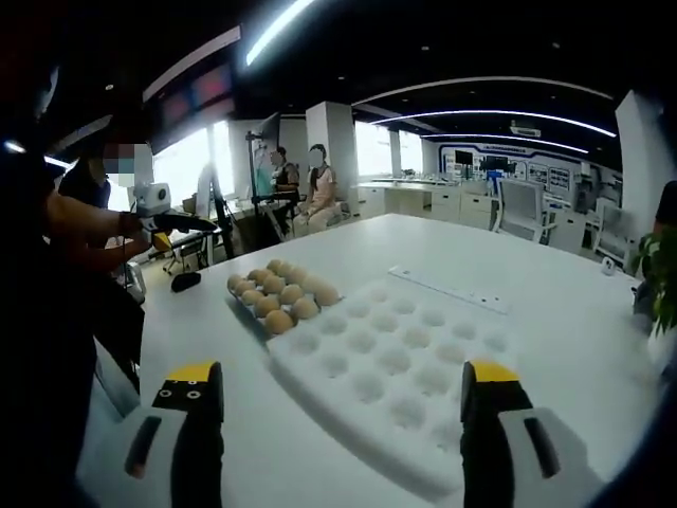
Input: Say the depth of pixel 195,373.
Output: 8.0 cm
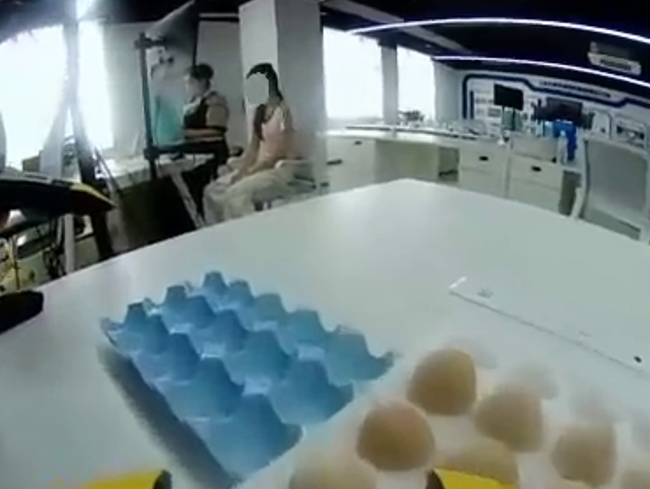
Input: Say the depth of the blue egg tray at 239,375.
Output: 22.9 cm
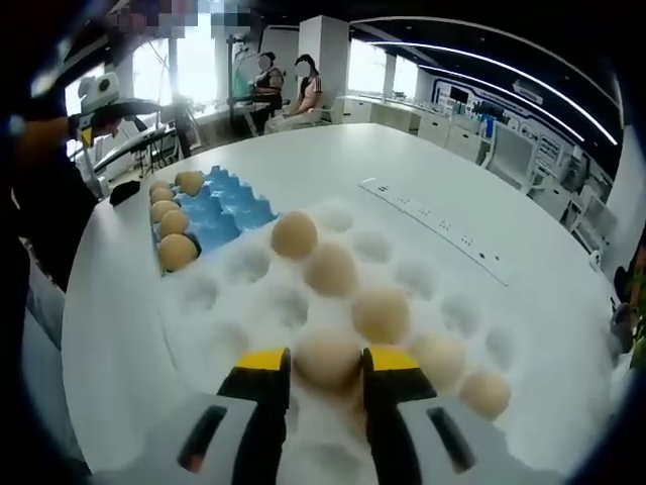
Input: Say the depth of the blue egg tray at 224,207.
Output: 23.5 cm
